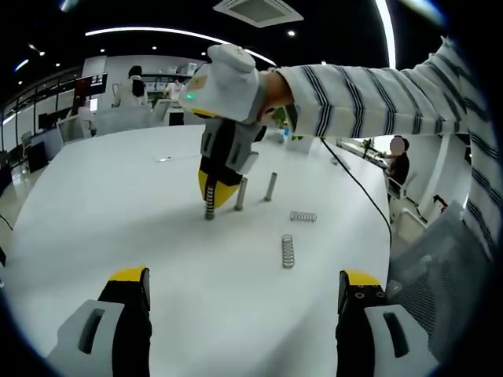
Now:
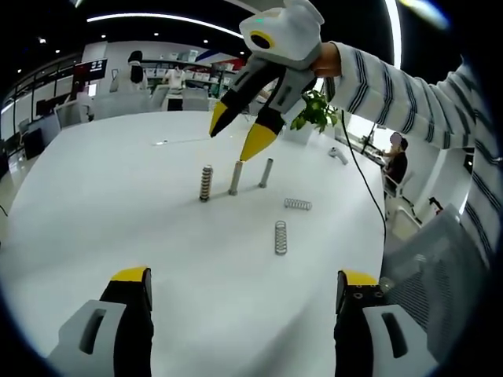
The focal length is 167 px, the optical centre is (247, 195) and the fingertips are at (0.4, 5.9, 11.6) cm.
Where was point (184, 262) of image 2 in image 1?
[190, 278]
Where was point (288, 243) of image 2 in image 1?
[295, 255]
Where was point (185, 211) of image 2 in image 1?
[189, 228]
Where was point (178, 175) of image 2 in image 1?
[181, 192]
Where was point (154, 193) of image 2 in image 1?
[158, 211]
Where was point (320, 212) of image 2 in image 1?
[324, 222]
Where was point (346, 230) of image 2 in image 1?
[350, 239]
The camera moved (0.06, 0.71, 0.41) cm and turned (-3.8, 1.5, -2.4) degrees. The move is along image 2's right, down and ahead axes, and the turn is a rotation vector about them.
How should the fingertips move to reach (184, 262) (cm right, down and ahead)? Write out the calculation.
Same point in image 1: (190, 278)
Lens distortion: too large to triangulate
Depth by eye ≈ 15.8 cm
Right of the camera ≈ -6.8 cm
Down from the camera ≈ 7.1 cm
From the fingertips = (right, down, depth) - fingertips = (-6.8, 7.1, 15.8) - (0.4, 5.9, 11.6) = (-7.2, 1.2, 4.2) cm
Between the fingers? no
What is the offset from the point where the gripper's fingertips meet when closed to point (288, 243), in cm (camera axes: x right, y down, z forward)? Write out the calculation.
Same point in image 1: (295, 255)
Lens distortion: small
Corrected for the turn = (295, 255) rotated by (3.8, -1.5, 2.4) degrees = (287, 244)
Parallax in x = 287 - 288 = -1 px, too small to triangulate
Depth by eye ≈ 22.0 cm
Right of the camera ≈ 5.6 cm
Down from the camera ≈ 6.6 cm
From the fingertips = (right, down, depth) - fingertips = (5.6, 6.6, 22.0) - (0.4, 5.9, 11.6) = (5.2, 0.7, 10.4) cm
Between the fingers? no
